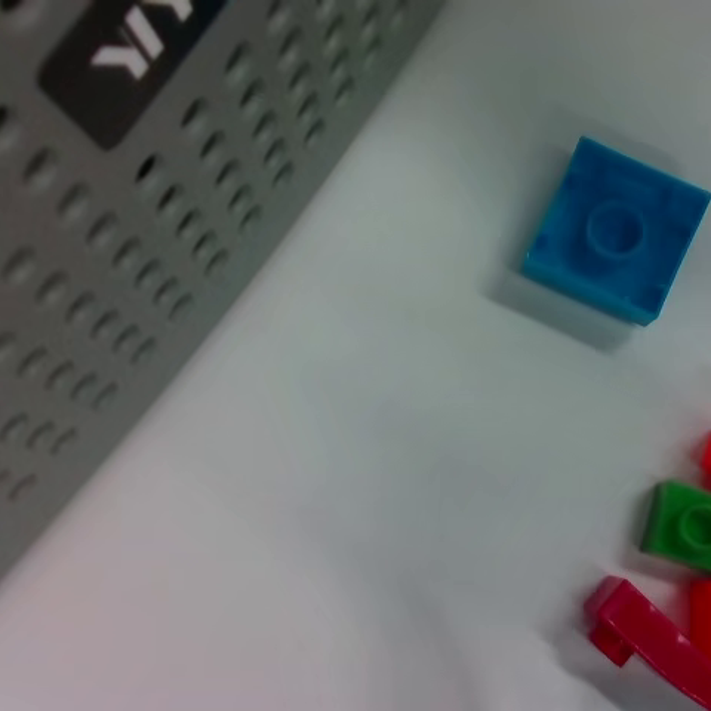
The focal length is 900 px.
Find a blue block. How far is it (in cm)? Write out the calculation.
Position in the image: (622, 221)
Edge pixels: (584, 302), (647, 165)
Size in the image = sqrt((647 - 584)^2 + (302 - 165)^2) = 151 px
Physical size: about 3.3 cm
Depth = focal length * physical size / size in the image = 900 * 3.3 / 151 = 19.7 cm
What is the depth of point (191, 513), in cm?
19.3
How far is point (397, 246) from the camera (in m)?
0.206
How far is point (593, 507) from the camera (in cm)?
19.7
